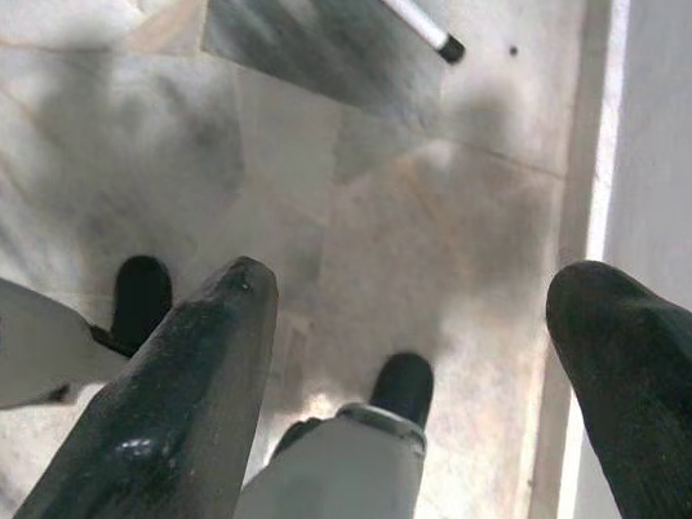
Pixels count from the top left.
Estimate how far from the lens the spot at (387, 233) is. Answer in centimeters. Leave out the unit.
66

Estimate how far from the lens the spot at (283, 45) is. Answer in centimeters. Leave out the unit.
68

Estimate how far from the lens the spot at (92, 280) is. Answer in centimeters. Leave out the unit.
67

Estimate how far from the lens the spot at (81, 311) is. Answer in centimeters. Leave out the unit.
66

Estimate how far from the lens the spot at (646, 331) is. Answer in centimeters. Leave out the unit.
7

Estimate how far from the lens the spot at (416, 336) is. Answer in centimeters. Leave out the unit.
65

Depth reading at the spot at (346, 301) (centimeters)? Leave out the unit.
65

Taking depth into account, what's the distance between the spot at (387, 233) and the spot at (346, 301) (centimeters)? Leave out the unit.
10

